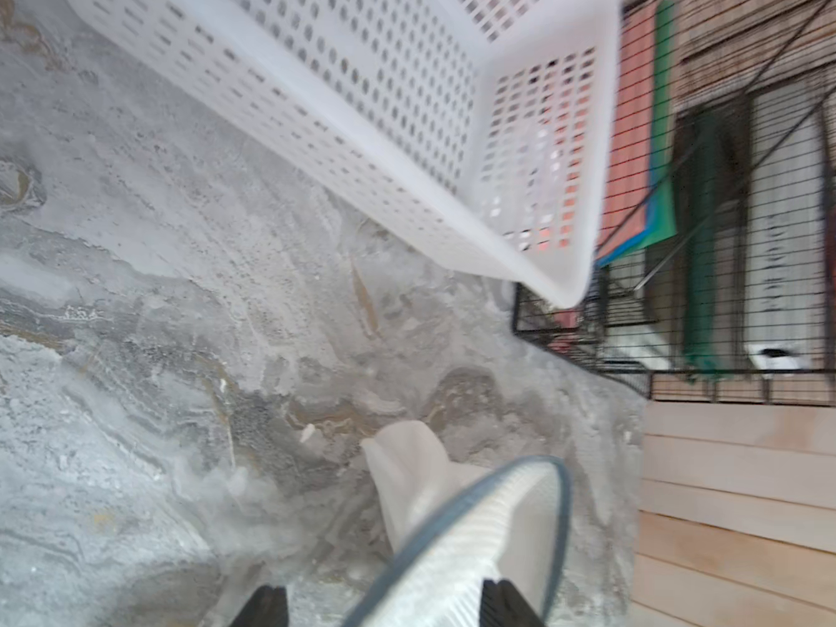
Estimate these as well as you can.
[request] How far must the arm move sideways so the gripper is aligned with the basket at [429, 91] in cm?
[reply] Close to 3.6cm to the right.
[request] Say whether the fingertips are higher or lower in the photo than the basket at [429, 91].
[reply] In the photo, the fingertips appear lower than the basket at [429, 91].
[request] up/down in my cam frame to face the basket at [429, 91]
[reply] Move the hand up.
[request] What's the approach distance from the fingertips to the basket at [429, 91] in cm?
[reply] The basket at [429, 91]: 31.5cm.
